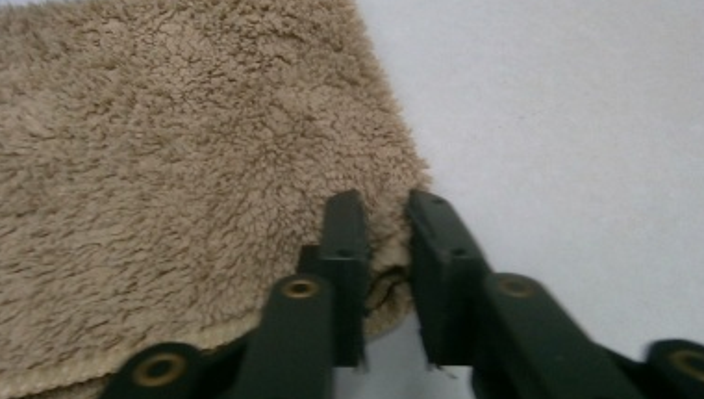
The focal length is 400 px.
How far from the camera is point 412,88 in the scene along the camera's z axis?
5.53 inches

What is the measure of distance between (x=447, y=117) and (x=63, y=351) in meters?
0.122

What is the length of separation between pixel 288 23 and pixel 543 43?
97 mm

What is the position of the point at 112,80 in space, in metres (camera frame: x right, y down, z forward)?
(-0.062, -0.031, 0.102)

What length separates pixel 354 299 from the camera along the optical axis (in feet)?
0.241

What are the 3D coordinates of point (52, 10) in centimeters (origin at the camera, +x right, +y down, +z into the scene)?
(-8.7, -5.5, 11.4)

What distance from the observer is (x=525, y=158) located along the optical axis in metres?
0.130

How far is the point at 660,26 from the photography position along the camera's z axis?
158 mm

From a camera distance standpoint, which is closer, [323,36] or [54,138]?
[54,138]

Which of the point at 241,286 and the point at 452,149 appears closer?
the point at 241,286

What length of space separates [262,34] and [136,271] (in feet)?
0.241

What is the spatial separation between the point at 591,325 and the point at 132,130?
0.130 meters

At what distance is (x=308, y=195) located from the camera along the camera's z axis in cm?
9.4

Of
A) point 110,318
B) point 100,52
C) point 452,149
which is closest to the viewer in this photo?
point 110,318

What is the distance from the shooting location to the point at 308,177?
9.6 centimetres

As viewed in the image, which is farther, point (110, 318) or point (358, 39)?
point (358, 39)

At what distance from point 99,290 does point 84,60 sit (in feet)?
0.207

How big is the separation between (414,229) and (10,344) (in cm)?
8.7

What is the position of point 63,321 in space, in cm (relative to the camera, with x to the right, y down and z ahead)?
(-6.0, 2.6, 8.2)

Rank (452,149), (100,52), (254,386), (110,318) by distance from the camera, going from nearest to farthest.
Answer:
1. (254,386)
2. (110,318)
3. (100,52)
4. (452,149)

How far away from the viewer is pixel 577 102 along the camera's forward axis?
14.0cm

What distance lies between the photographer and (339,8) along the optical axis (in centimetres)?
12.5

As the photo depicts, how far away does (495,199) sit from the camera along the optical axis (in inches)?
4.88
